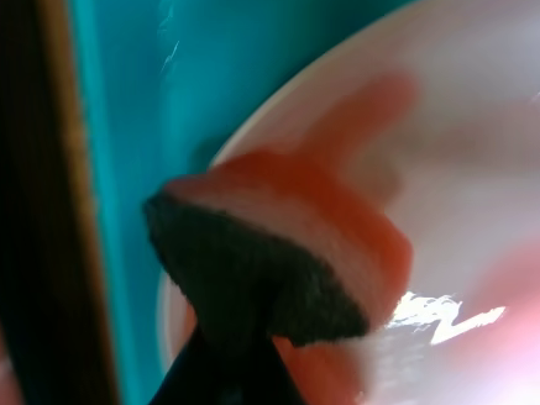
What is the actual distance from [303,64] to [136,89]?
43 mm

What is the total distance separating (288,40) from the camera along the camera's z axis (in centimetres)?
9.2

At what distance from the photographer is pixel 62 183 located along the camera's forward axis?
0.412ft

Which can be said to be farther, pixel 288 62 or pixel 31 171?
pixel 31 171

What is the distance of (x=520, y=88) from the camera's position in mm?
86

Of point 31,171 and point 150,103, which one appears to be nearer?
point 150,103

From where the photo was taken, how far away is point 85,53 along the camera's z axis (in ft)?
0.334

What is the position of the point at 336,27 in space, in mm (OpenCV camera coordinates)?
(14, -38, 89)

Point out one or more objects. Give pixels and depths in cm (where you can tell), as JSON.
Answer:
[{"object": "white plate", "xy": [498, 138], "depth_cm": 9.1}, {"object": "sponge", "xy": [282, 254]}]

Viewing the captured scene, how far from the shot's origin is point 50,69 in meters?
0.110

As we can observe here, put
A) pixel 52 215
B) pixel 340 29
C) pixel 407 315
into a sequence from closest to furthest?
pixel 340 29 → pixel 407 315 → pixel 52 215

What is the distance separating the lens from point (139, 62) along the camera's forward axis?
0.098 meters

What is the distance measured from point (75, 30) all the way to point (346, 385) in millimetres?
125

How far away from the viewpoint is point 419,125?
9.2 cm

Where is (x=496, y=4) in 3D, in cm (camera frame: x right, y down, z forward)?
(4.3, -3.8, 8.2)

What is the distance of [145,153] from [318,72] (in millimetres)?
51

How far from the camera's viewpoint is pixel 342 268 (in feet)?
0.326

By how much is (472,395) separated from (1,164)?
16.2 cm
